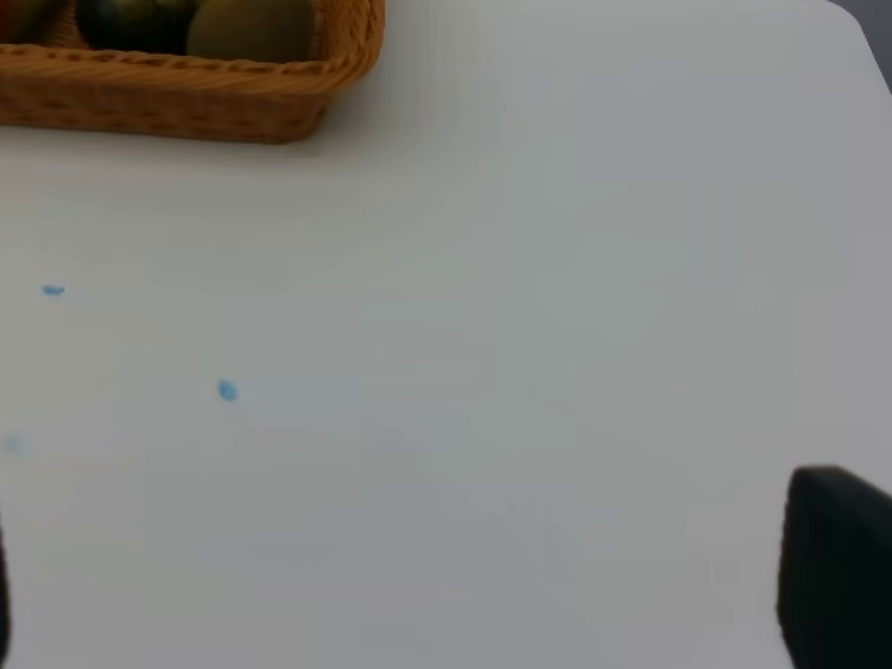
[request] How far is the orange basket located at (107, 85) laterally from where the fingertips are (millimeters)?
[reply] left: 130 millimeters
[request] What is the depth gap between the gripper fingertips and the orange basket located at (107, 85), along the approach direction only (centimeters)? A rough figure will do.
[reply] ~41 centimeters
